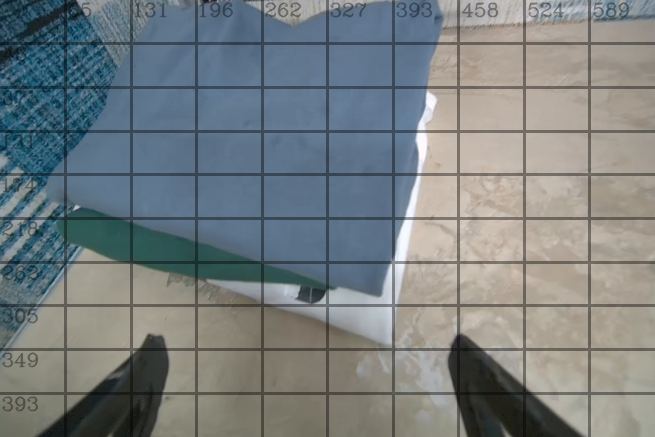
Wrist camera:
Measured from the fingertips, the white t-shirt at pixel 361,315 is seven centimetres away.
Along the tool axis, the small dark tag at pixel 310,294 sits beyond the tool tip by five centimetres.
